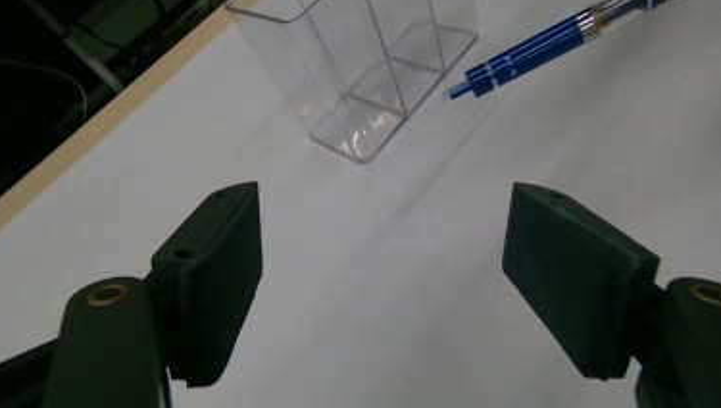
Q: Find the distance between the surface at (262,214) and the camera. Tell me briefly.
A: Maybe 26.8 cm.
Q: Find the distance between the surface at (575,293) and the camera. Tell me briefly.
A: Maybe 8.4 cm.
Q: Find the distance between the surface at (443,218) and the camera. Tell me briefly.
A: Maybe 22.3 cm.
